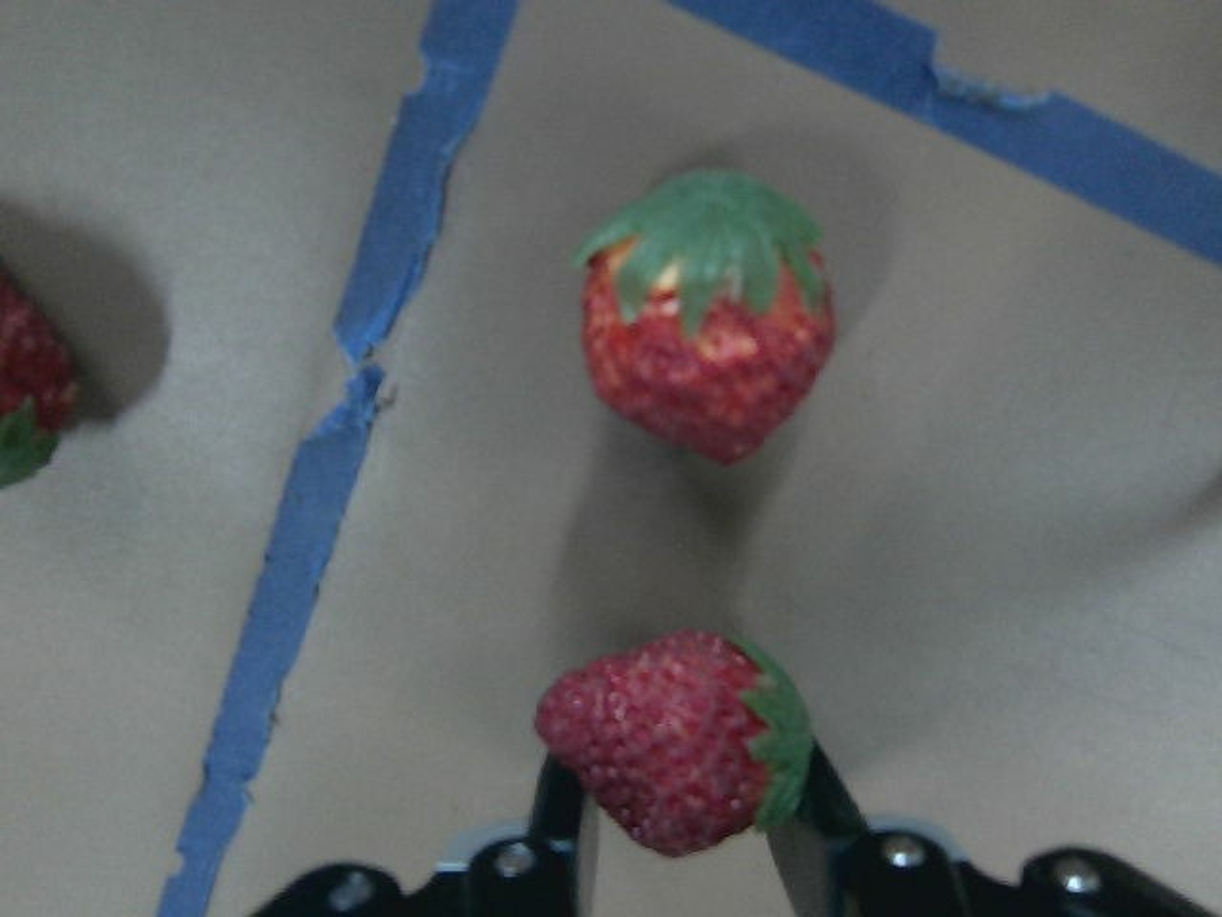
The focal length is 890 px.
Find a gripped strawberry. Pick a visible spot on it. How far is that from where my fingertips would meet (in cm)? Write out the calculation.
Where the fingertips would meet: at (680, 780), depth ≈ 16.0 cm
Gripped strawberry: at (673, 742), depth ≈ 12.0 cm
Ahead = object depth − fingertip depth = 12.0 − 16.0 = -4.0 cm
Right of the fingertips ≈ -0.4 cm
Down from the fingertips ≈ -2.0 cm
Total distance = √(ahead² + right² + down²) = √((-4.0)² + (-0.4)² + (-2.0)²) = 4.5 cm
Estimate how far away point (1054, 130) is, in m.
0.112
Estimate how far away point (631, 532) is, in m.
0.137
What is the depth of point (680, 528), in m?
0.136
